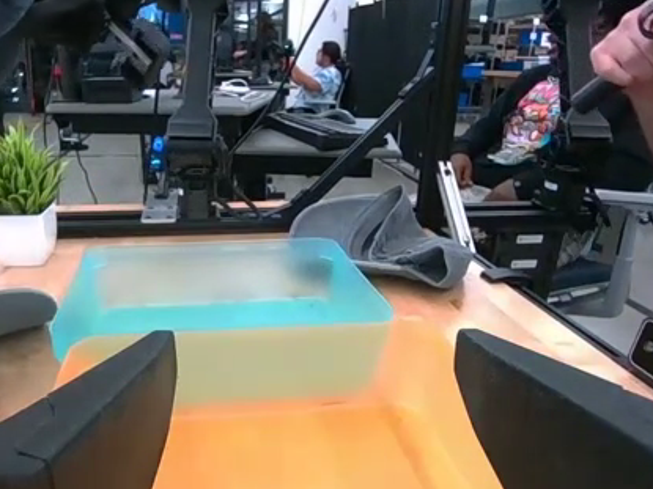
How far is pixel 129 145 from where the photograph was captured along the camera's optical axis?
4.077 feet

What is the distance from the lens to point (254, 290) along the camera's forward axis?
54.8 cm

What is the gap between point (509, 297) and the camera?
60.2 cm

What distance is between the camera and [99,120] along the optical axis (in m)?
1.115

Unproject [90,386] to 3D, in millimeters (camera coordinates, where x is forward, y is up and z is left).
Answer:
(75, -22, 37)

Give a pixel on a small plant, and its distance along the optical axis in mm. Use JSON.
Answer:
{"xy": [19, 189], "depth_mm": 557}

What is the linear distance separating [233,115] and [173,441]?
87.2 cm

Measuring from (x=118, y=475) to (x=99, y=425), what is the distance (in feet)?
0.038

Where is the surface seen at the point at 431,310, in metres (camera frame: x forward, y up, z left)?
(0.555, -0.070, -0.109)

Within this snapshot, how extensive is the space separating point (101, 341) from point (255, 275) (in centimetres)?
23.8

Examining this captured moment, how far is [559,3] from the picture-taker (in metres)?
0.843

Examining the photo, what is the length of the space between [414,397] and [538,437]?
1.049 ft

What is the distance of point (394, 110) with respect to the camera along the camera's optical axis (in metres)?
0.776

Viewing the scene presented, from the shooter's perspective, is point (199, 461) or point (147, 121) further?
point (147, 121)

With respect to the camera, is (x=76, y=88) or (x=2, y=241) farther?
(x=76, y=88)

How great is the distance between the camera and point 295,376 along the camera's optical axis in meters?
0.375

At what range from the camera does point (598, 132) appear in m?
0.845
